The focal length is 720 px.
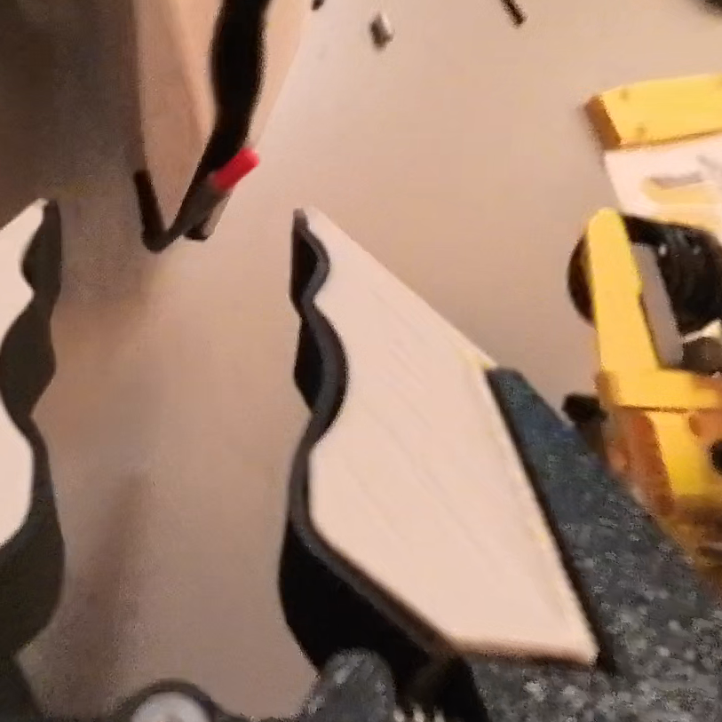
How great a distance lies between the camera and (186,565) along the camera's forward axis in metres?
0.18

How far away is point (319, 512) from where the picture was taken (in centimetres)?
7.7

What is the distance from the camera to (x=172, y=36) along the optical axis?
0.431 ft

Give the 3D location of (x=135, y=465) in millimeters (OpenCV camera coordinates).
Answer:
(-61, 27, 183)

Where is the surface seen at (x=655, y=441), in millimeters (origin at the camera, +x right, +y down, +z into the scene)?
(57, 15, 172)

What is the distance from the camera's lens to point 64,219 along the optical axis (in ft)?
0.61

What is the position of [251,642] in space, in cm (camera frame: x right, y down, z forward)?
(-3.1, 7.1, 19.0)

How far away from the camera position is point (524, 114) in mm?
292

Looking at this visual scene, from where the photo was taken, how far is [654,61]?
34.2 centimetres

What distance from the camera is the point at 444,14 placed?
0.931 feet

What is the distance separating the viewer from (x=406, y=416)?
0.09 meters

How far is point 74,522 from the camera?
0.17 metres
